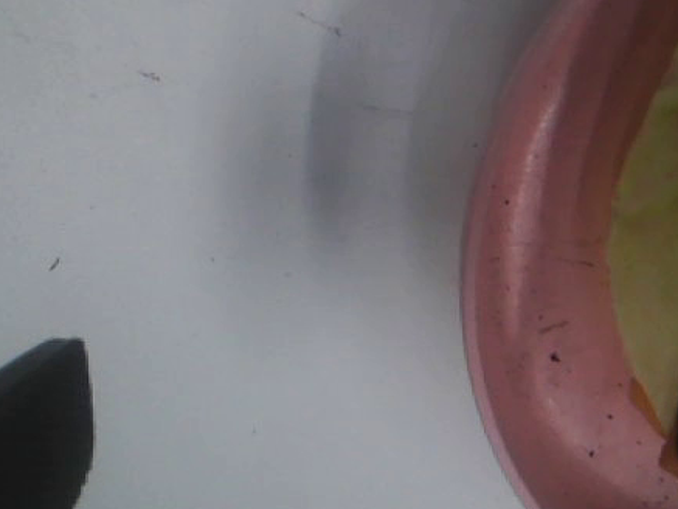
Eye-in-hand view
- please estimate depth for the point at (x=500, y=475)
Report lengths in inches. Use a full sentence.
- The point at (x=500, y=475) is at a depth of 9.0 in.
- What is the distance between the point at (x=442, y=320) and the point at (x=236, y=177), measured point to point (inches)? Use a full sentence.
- The Euclidean distance from the point at (x=442, y=320) to the point at (x=236, y=177) measures 2.6 in.
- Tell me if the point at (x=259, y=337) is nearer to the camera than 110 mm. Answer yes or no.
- no
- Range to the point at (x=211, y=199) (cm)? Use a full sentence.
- The camera is separated from the point at (x=211, y=199) by 19.5 cm.
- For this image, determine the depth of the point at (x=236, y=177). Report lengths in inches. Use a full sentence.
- Looking through the camera, the point at (x=236, y=177) is about 7.6 in away.
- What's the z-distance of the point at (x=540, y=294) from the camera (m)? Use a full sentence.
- The camera is separated from the point at (x=540, y=294) by 0.200 m.
